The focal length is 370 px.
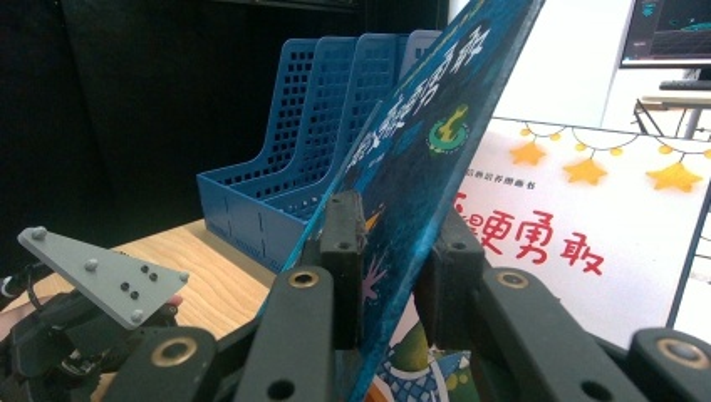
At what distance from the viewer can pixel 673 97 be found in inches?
49.14

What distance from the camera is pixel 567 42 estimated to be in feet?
4.97

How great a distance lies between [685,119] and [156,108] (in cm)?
192.9

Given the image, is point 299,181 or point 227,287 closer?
point 227,287

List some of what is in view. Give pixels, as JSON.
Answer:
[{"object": "lifted cover", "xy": [577, 235]}, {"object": "book cover", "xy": [420, 159]}]

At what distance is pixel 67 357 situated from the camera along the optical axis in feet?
0.66

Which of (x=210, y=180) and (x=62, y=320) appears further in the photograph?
(x=210, y=180)

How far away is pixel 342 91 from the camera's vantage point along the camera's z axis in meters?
0.58

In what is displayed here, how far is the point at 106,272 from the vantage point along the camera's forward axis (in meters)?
0.20

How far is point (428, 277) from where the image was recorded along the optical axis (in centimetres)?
7.9

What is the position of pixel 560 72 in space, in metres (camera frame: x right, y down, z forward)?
(0.889, -0.552, 1.562)

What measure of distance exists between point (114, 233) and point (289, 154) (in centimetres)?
83.9

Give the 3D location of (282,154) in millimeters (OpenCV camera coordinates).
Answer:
(-125, -80, 634)

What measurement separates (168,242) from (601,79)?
1706 mm

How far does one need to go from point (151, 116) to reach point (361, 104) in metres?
0.92

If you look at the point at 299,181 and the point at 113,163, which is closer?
the point at 299,181

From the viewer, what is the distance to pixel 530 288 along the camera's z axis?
0.07 metres

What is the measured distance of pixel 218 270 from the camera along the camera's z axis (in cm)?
46.0
